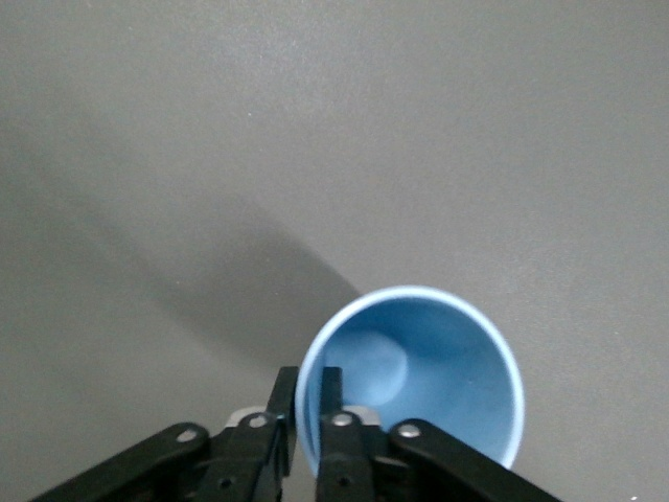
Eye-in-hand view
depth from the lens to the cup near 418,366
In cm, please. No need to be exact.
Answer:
About 22 centimeters.
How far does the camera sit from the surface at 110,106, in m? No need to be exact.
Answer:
It's roughly 0.23 meters from the lens.
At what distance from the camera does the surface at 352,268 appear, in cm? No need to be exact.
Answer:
Close to 25 centimeters.
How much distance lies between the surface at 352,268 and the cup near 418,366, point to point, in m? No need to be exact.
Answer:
Just about 0.07 meters.
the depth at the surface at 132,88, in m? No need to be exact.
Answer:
That's 0.23 meters.
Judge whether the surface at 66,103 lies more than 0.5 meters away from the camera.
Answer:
Nope.
